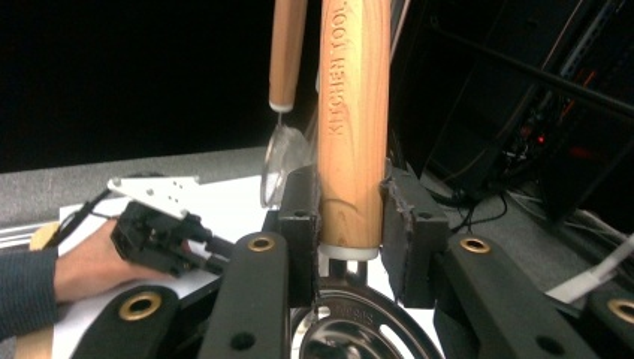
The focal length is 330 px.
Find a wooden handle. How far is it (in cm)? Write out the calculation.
Position in the image: (355, 18)
Endpoints: (319, 128), (387, 130)
Apparent size = √((387 - 319)² + (130 - 128)²) = 68 px
Actual size ≈ 2.0 cm
Distance from the camera = focal length · actual size / apparent size = 330 · 2.0 / 68 = 9.7 cm
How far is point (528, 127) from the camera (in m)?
1.77
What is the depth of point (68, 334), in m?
0.34
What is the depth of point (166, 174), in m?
1.40
